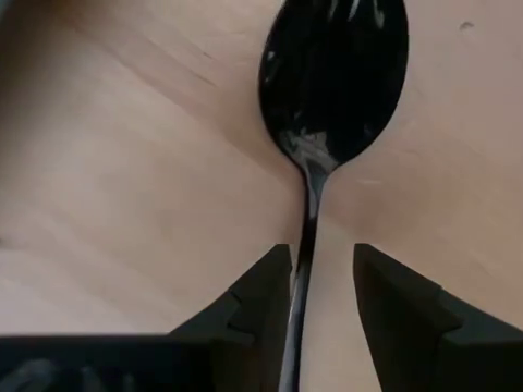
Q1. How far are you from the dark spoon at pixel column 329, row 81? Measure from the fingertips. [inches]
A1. 2.0

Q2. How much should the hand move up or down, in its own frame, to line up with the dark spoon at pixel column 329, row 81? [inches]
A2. up 2.0

